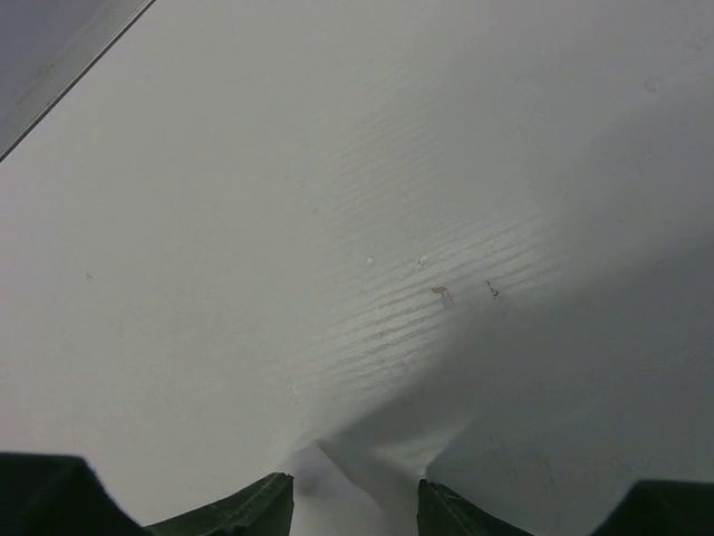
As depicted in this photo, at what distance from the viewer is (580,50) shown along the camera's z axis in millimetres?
103

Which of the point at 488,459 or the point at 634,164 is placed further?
the point at 488,459

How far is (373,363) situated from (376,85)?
0.083m

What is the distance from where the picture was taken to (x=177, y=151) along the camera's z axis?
15.7cm

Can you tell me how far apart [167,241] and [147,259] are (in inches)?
0.56

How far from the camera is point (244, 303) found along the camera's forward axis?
0.155 metres

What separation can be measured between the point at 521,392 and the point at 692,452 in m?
0.040

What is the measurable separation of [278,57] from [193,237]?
69 mm

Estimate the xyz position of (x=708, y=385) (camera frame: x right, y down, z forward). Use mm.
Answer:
(82, 28, 101)

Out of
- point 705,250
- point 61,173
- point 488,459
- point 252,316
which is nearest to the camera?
point 705,250

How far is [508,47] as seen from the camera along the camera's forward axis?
0.358ft

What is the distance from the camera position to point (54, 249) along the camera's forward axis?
0.645ft

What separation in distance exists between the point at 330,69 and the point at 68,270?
0.493 feet

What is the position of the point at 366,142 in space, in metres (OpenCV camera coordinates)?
(0.003, -0.037, 0.129)

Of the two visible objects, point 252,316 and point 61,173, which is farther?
point 61,173

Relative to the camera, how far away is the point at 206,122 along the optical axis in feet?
0.493

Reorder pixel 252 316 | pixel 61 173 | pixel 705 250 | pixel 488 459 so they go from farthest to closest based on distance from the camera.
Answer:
pixel 61 173 → pixel 252 316 → pixel 488 459 → pixel 705 250

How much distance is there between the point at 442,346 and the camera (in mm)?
127

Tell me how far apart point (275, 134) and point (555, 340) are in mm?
103

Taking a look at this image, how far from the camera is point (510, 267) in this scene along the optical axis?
116 mm

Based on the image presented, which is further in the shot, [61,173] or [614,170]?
[61,173]

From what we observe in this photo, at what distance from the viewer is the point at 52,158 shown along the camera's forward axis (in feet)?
0.609

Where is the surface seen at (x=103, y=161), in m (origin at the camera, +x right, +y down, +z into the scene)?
(-0.100, -0.042, 0.173)
